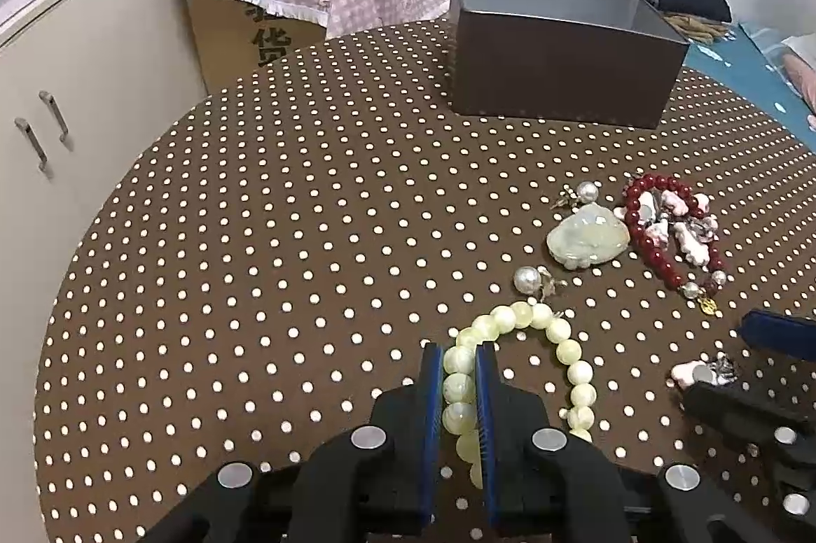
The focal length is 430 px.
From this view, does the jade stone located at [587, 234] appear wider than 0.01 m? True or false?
True.
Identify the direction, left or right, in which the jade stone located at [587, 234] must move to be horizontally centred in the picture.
Left.
